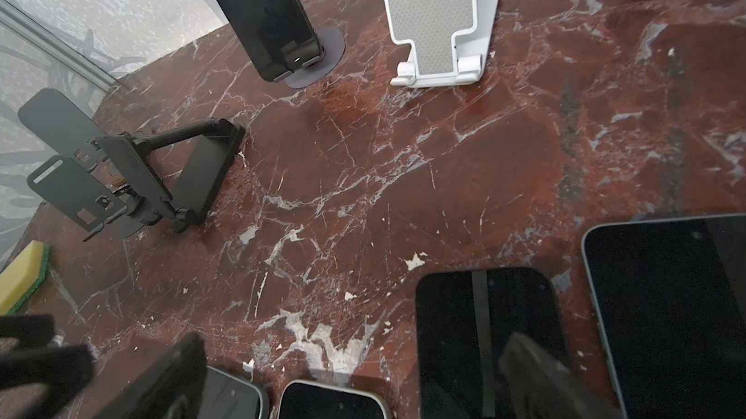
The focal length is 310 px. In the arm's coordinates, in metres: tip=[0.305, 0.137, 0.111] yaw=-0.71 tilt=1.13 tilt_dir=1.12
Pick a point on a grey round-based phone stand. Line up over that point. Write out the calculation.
Grey round-based phone stand: pixel (330, 35)
Where the gripper would land: (431, 367)
Error right in the picture ~ -0.069 m
Error up in the picture ~ 0.320 m
Picture right, in the arm's axes = (cos(yaw), sin(yaw)) = (cos(-0.71), sin(-0.71)) = (0.758, -0.652)
Picture up, in the arm's axes = (-sin(yaw), cos(yaw)) = (0.652, 0.758)
Move = error right * picture right + error up * picture up = -0.069 * (0.758, -0.652) + 0.320 * (0.652, 0.758) = (0.156, 0.288) m
Goal = tip + move = (0.305, 0.137) + (0.156, 0.288) = (0.461, 0.425) m
Length of the move = sqrt(0.156**2 + 0.288**2) = 0.328 m
Already lined up (within 0.02 m)? 0.328 >= 0.02, so no
